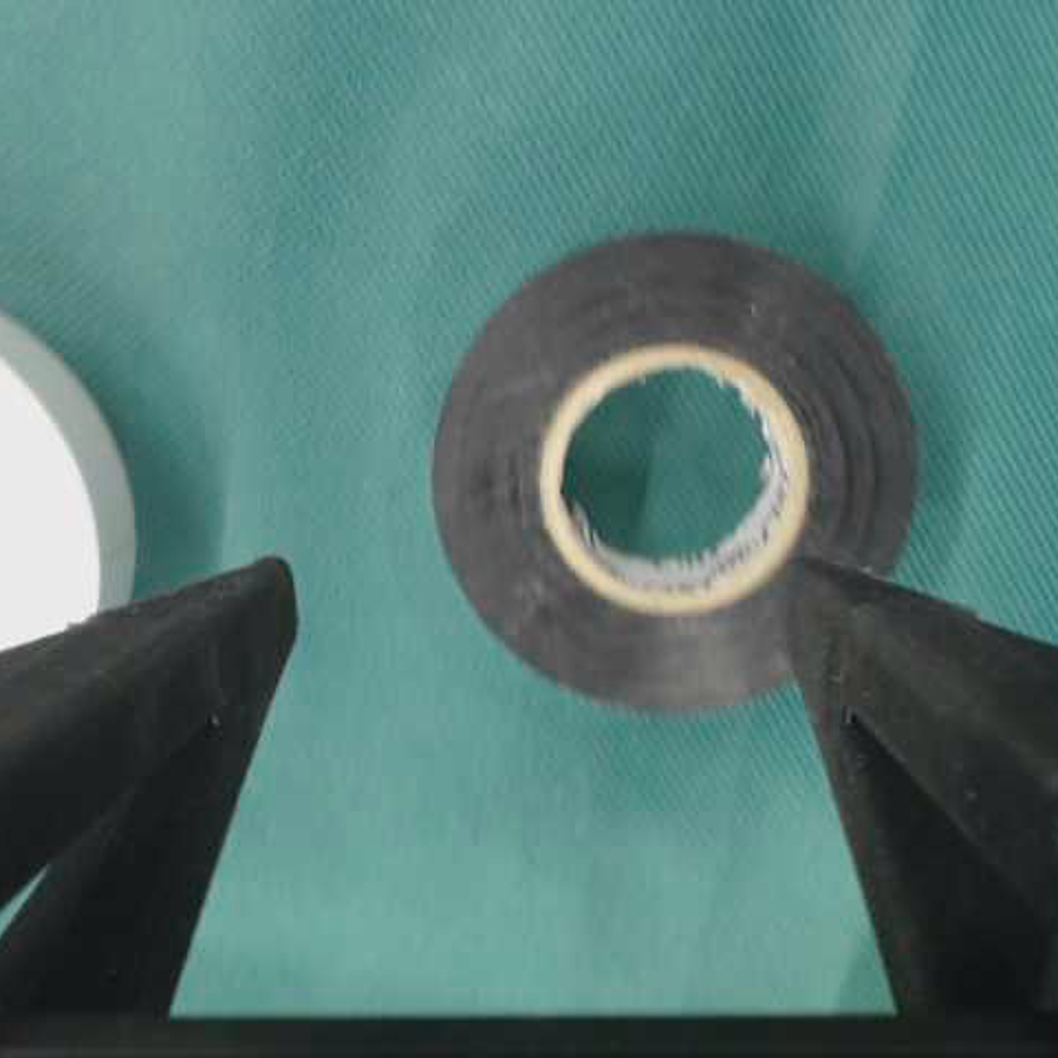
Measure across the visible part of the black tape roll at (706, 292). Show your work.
Physical span ≈ 6.3 cm
Edges: (513, 646), (826, 285)
Span in pixels = √((826 − 513)² + (646 − 285)²) = 478 px
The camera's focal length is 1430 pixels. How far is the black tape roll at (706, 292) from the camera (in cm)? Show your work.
Distance = focal length × physical span ÷ span in pixels = 1430 × 6.3 ÷ 478 = 18.8 cm
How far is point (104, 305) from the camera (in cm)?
20.1
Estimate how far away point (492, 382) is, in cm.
18.7
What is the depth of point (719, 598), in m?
0.194
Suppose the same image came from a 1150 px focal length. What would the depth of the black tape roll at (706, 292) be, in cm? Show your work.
Distance = focal length × physical span ÷ span in pixels = 1150 × 6.3 ÷ 478 = 15.2 cm
